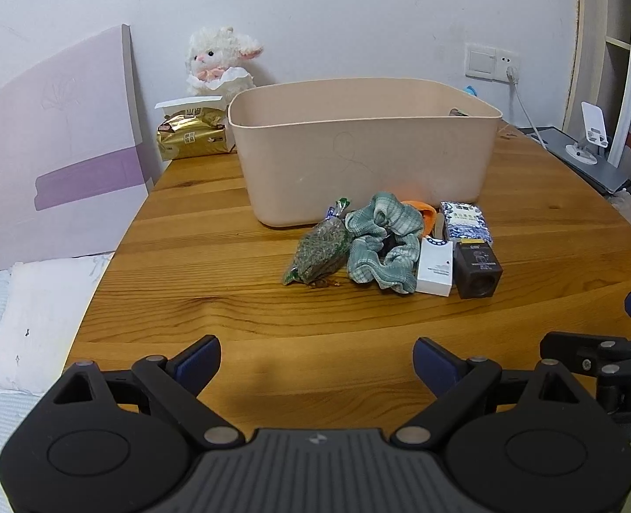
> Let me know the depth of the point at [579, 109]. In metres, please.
0.704 m.
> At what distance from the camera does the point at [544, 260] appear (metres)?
0.294 m.
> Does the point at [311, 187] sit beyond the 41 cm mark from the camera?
No.
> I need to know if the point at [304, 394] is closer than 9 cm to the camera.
No.
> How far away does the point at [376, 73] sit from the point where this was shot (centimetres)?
68.3 cm.
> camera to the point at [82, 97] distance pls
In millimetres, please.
547 mm.
